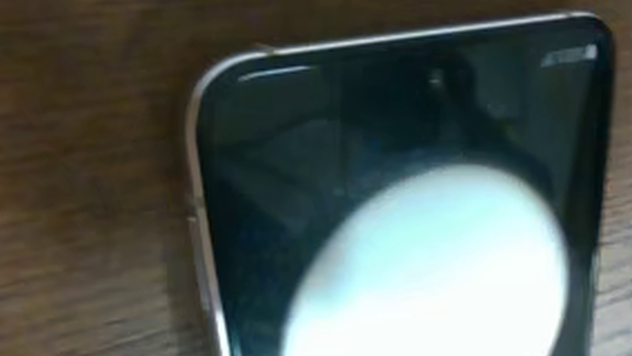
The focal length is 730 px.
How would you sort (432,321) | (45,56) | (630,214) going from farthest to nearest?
(630,214) > (432,321) > (45,56)

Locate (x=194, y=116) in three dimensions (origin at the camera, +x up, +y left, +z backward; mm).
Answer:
(7, 15, -92)

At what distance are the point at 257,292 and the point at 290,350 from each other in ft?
0.04

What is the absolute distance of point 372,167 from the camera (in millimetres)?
100

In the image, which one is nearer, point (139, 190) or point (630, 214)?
point (139, 190)

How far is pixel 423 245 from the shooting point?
0.351 feet

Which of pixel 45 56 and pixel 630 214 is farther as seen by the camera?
pixel 630 214

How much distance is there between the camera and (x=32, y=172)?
0.09 metres

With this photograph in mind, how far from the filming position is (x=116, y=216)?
0.320ft

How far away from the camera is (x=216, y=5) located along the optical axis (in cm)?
9.7

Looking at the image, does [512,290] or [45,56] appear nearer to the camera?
[45,56]

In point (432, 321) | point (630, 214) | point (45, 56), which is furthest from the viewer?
point (630, 214)

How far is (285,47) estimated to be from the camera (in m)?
0.10

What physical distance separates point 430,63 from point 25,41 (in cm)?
5.0

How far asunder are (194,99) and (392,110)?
0.03 metres

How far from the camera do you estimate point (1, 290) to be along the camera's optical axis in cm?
9.3

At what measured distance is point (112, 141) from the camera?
0.10m

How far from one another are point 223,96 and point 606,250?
89 mm

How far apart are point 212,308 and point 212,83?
0.03m

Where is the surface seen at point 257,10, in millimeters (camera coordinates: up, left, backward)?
(22, 8, -99)

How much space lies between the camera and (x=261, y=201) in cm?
9.6

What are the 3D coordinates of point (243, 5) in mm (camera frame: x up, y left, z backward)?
(22, 9, -99)
